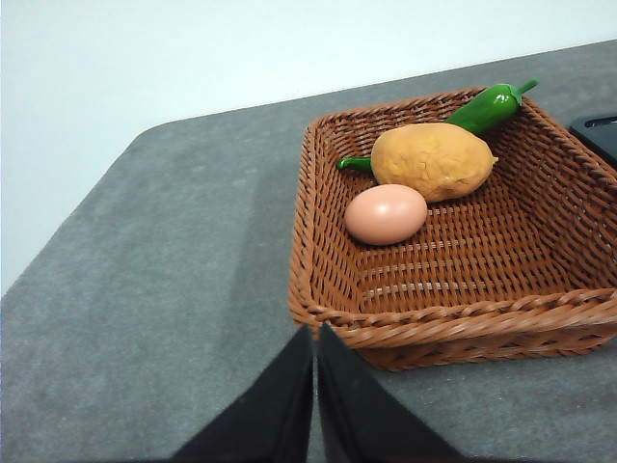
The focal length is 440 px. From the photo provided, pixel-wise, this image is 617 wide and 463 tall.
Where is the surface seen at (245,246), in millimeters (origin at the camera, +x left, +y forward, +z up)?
(61, 375, -12)

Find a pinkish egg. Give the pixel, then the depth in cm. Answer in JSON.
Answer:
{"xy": [386, 213], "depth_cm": 29.8}

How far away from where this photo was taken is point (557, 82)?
56.2 cm

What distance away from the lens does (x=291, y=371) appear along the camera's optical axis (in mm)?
94

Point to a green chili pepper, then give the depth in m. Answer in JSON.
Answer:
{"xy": [491, 107], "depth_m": 0.361}

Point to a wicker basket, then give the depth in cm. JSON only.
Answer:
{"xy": [318, 290], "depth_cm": 23.2}

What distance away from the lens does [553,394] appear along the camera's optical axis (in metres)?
0.219

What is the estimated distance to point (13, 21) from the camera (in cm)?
62.0

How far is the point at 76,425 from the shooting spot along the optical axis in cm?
25.2

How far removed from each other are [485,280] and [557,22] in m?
0.578

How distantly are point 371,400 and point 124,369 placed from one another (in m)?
0.246

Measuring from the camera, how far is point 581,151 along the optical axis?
0.284 metres

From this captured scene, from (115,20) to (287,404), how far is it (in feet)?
2.306

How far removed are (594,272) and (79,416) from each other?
0.308 m

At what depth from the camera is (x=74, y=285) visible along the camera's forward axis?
0.371 m

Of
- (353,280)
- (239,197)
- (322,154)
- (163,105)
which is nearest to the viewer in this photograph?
(353,280)

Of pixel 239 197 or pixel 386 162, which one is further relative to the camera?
pixel 239 197

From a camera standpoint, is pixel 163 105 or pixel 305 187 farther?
pixel 163 105

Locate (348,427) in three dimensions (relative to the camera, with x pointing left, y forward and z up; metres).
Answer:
(-0.006, 0.076, -0.034)

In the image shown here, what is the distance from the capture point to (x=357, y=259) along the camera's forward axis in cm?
31.2
